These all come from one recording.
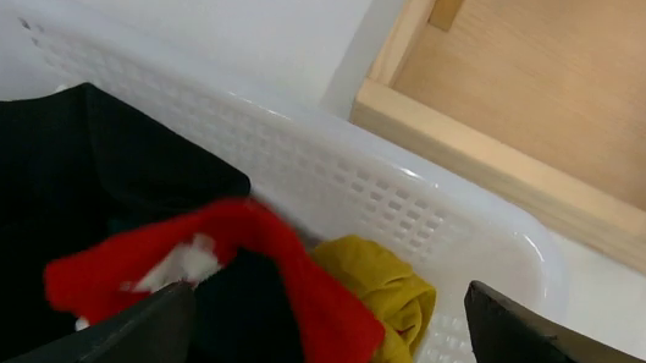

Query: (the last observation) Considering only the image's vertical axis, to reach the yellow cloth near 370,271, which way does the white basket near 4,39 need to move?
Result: down
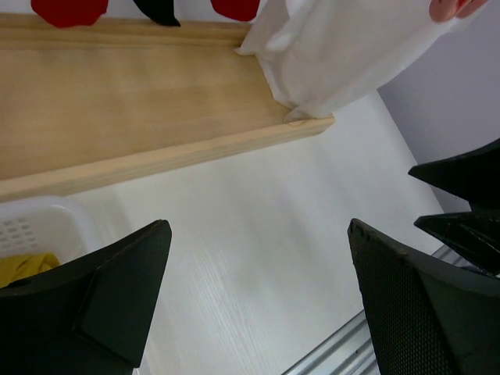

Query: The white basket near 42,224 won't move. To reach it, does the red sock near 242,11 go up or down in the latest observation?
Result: down
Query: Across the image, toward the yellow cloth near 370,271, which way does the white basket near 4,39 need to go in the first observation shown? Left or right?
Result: right
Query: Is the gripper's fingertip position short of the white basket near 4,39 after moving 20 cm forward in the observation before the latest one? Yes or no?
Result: No.
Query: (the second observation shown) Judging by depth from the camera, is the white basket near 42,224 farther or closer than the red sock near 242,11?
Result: closer
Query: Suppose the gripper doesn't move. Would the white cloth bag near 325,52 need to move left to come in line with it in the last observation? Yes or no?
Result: Yes.
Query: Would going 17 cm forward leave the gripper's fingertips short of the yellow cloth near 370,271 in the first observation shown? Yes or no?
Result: No.
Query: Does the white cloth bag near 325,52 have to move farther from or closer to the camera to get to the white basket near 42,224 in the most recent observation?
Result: closer
